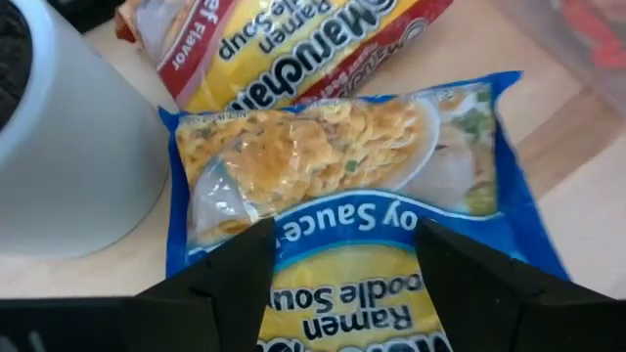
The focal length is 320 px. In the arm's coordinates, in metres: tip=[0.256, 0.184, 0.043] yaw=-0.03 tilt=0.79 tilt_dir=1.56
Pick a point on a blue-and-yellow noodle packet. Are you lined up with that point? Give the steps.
Blue-and-yellow noodle packet: at (353, 235)
Spot straight below the gripper: (344, 235)
Gap right in the picture: about 0.003 m
Gap up in the picture: about 0.000 m
Picture right, in the arm's axes = (cos(yaw), sin(yaw)) = (cos(-0.03), sin(-0.03)) = (1.000, -0.030)
Picture up, in the arm's axes = (-sin(yaw), cos(yaw)) = (0.030, 1.000)
Move = gap right * picture right + gap up * picture up = 0.003 * (1.000, -0.030) + 0.000 * (0.030, 1.000) = (0.003, 0.000) m
New position = tip + move = (0.256, 0.184) + (0.003, 0.000) = (0.259, 0.184) m
Length of the move = sqrt(0.003^2 + 0.000^2) = 0.003 m
Lined up (within 0.02 m)? 0.003 < 0.02, so yes
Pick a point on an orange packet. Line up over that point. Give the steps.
Orange packet: at (284, 44)
Spot straight below the gripper: (344, 235)
Gap right in the picture: about -0.026 m
Gap up in the picture: about 0.088 m
Picture right, in the arm's axes = (cos(yaw), sin(yaw)) = (cos(-0.03), sin(-0.03)) = (1.000, -0.030)
Picture up, in the arm's axes = (-sin(yaw), cos(yaw)) = (0.030, 1.000)
Move = gap right * picture right + gap up * picture up = -0.026 * (1.000, -0.030) + 0.088 * (0.030, 1.000) = (-0.023, 0.089) m
New position = tip + move = (0.256, 0.184) + (-0.023, 0.089) = (0.233, 0.273) m
Length of the move = sqrt((-0.023)^2 + 0.089^2) = 0.092 m
Lined up before the move (within 0.02 m)? 0.092 >= 0.02, so no
